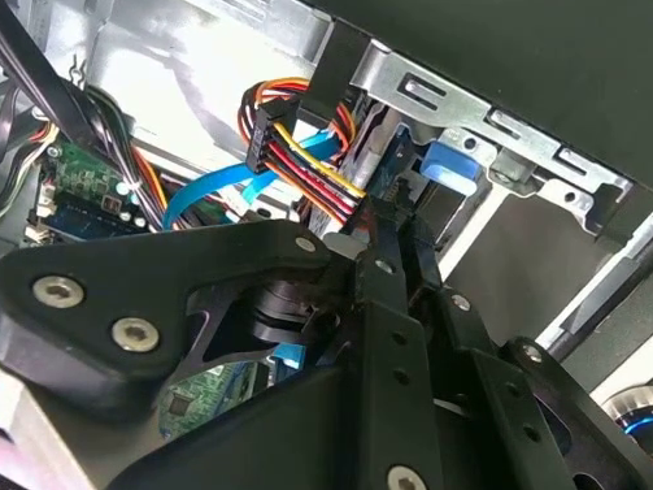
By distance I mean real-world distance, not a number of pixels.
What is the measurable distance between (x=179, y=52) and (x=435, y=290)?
0.23 m

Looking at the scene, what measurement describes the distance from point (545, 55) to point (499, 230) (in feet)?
0.55

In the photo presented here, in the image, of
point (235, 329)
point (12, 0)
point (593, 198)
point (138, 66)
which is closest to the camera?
point (235, 329)

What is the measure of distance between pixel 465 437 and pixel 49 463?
63mm

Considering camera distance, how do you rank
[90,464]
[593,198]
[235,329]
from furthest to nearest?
1. [593,198]
2. [235,329]
3. [90,464]

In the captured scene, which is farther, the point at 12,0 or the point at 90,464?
the point at 12,0

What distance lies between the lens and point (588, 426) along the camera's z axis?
0.10 m

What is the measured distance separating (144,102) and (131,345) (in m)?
0.27

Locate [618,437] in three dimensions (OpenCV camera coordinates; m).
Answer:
(0.057, 0.037, 0.095)

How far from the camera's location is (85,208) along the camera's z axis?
0.32 metres

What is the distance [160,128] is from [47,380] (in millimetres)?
271

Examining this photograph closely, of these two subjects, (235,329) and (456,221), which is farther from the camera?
(456,221)

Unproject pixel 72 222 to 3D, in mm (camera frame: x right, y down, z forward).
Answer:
(-149, -13, 310)

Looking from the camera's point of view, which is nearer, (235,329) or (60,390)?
(60,390)

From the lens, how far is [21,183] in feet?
1.04

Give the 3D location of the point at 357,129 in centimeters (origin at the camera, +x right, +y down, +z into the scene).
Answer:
(1.3, -4.6, 20.9)

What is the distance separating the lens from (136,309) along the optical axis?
0.247 feet

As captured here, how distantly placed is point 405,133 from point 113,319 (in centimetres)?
11.0

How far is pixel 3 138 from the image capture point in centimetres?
23.5

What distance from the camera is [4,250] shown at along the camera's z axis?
0.35 metres

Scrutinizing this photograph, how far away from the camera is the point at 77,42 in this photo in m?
0.23

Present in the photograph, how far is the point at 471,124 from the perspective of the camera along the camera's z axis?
0.432 feet

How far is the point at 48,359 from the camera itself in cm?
6.7
